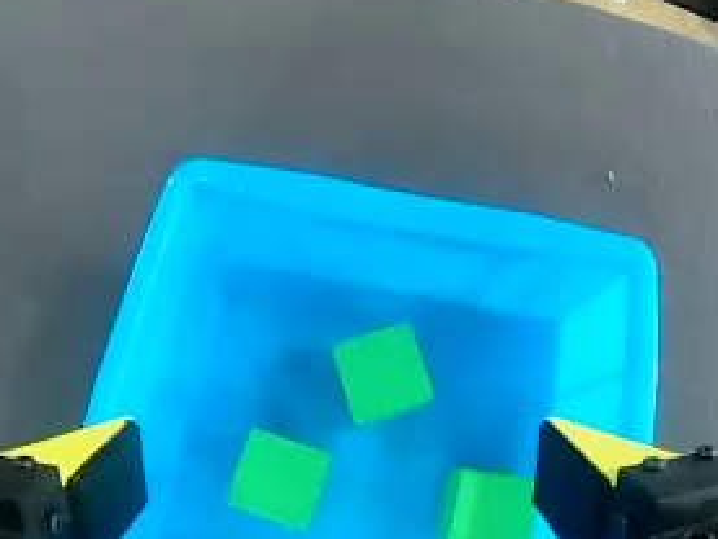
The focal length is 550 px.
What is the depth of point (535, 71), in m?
0.288
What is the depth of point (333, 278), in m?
0.226
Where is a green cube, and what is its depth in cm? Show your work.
Location: (379, 364)
Endpoints: (342, 387), (422, 362)
Apparent size = sqrt((422 - 342)^2 + (387 - 362)^2) = 84 px
Real size: about 2.9 cm
Depth = focal length * real size / apparent size = 550 * 2.9 / 84 = 19.0 cm
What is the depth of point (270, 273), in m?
0.230
